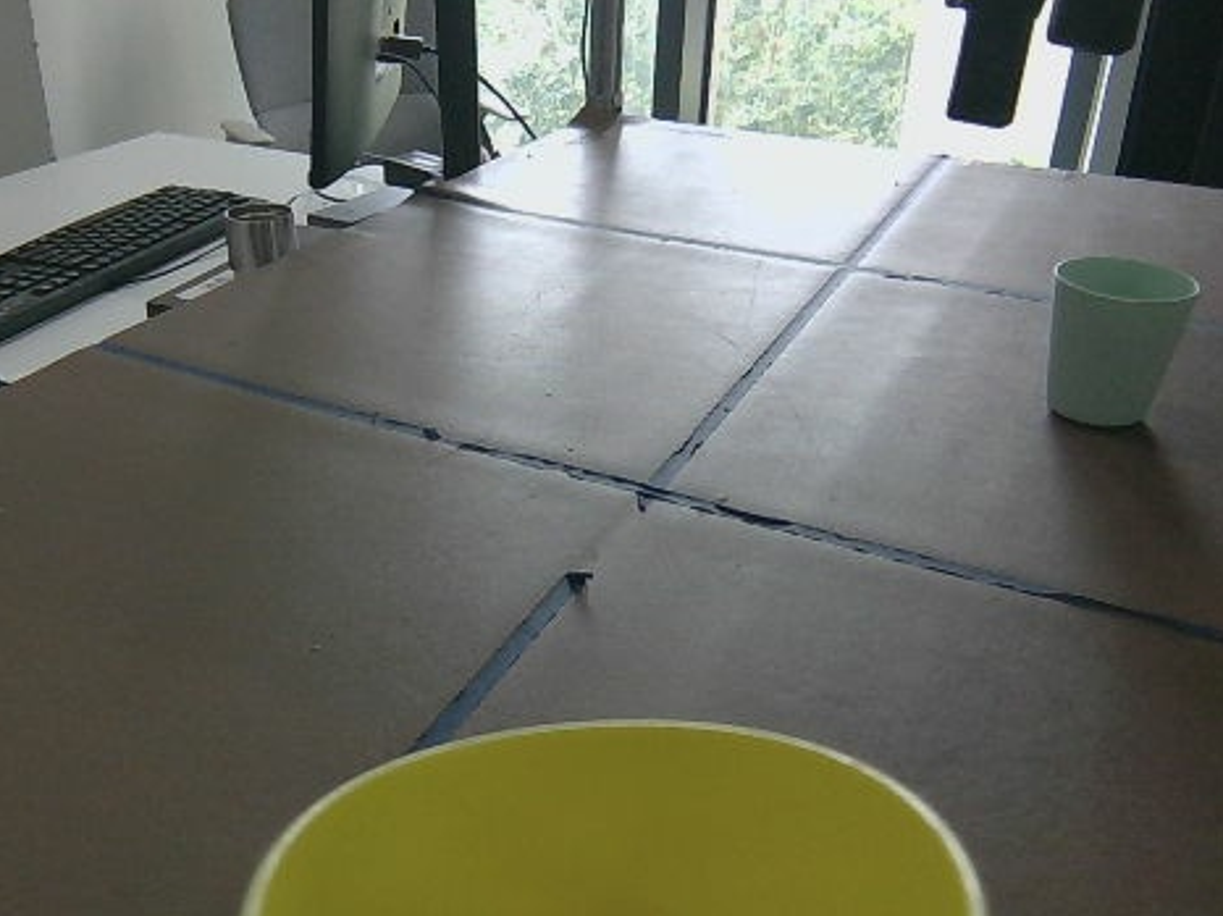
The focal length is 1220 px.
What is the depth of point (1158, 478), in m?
0.65
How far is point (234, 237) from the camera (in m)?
0.97
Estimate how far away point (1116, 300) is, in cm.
66.1
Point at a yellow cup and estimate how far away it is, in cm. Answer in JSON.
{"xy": [602, 904], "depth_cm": 15.6}
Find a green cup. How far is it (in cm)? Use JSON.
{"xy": [1119, 308], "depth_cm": 66.2}
